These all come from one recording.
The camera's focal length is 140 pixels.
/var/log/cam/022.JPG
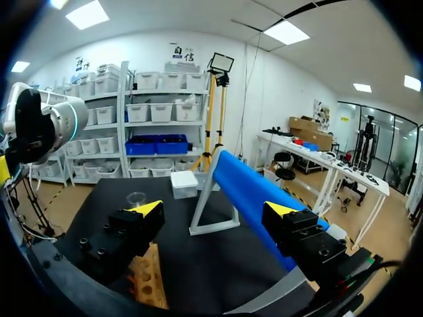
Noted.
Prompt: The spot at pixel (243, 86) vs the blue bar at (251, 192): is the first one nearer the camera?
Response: no

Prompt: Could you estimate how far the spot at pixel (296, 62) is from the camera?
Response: 2.4 m

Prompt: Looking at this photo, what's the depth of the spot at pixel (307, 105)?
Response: 3.0 m

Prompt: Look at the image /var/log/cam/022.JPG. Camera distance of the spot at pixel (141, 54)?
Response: 1.6 m

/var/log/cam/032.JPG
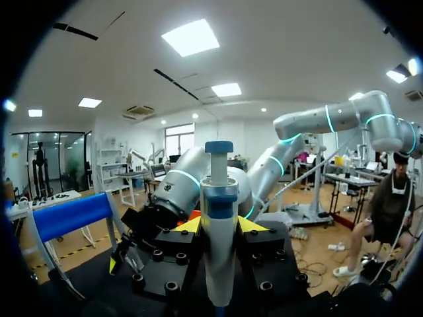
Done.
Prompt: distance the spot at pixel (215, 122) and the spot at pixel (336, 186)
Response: 5.1 m

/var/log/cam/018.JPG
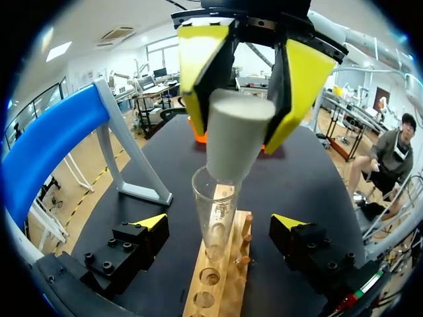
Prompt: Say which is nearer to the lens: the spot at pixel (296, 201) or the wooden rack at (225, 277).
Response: the wooden rack at (225, 277)

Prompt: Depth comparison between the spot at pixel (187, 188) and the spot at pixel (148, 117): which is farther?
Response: the spot at pixel (148, 117)

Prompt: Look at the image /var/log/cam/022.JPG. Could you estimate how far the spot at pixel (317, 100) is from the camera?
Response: 3.1 m

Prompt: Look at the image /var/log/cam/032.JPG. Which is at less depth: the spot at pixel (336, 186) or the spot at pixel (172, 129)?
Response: the spot at pixel (336, 186)

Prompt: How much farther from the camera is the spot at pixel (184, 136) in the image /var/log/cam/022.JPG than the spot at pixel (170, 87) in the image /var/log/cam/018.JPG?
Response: 0.4 m

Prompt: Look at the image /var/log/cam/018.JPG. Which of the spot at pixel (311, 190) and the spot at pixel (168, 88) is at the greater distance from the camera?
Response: the spot at pixel (168, 88)

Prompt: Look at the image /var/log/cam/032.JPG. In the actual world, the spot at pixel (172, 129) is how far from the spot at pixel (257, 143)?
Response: 3.8 m

